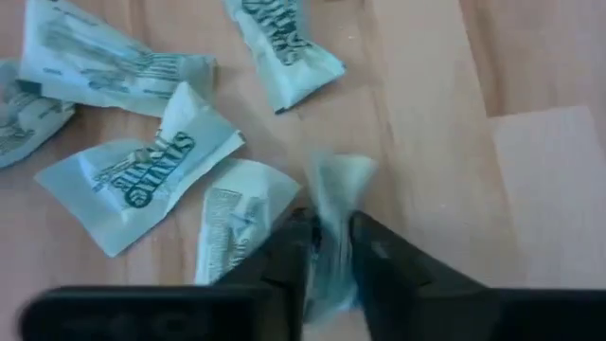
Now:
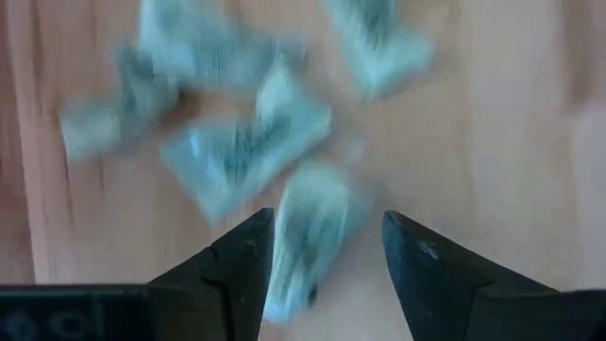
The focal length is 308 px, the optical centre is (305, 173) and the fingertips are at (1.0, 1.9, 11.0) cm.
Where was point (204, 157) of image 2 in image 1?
[98, 182]
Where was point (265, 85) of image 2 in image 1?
[169, 103]
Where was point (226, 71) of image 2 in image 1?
[125, 90]
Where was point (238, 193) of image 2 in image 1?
[141, 222]
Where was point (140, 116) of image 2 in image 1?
[21, 140]
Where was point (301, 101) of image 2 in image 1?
[208, 117]
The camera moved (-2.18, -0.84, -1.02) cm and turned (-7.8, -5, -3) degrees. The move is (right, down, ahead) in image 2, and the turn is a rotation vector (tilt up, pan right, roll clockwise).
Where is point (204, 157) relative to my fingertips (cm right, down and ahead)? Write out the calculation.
Match in image 1: (98, 182)
Lens distortion: small
With the camera's turn undone = (98, 182) rotated by (7.8, 5, 3) degrees = (135, 131)
Disparity in x = 135 - 204 = -69 px
Pixels from centre = 135 - 305 = -170 px
Depth = (focal length × move right - pixels from centre × move ahead) / disparity = (308 × (-2.18) - (-170) × (-1.02)) / (-69) = (-671.44 - 173.4) / (-69) = -844.84 / (-69) = 12.2 cm
Right of the camera = (x - centre x) × depth / focal length = (204 - 305) × 12.2 / 308 = -4.0 cm
Down from the camera = (y - centre y) × depth / focal length = (157 - 173) × 12.2 / 308 = -0.6 cm
Offset = (right, down, depth) - fingertips = (-4.0, -0.6, 12.2) - (1.0, 1.9, 11.0) = (-5.0, -2.5, 1.2) cm
Between the fingers? no
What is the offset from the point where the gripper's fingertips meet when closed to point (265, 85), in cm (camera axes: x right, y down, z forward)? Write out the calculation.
Match in image 1: (169, 103)
Lens distortion: small
With the camera's turn undone = (169, 103) rotated by (7.8, 5, 3) degrees = (200, 54)
Disparity in x = 200 - 265 = -65 px
Pixels from centre = 200 - 305 = -105 px
Depth = (focal length × move right - pixels from centre × move ahead) / disparity = (308 × (-2.18) - (-105) × (-1.02)) / (-65) = (-671.44 - 107.1) / (-65) = -778.54 / (-65) = 12.0 cm
Right of the camera = (x - centre x) × depth / focal length = (265 - 305) × 12.0 / 308 = -1.6 cm
Down from the camera = (y - centre y) × depth / focal length = (85 - 173) × 12.0 / 308 = -3.4 cm
Offset = (right, down, depth) - fingertips = (-1.6, -3.4, 12.0) - (1.0, 1.9, 11.0) = (-2.6, -5.3, 1.0) cm
Between the fingers? no
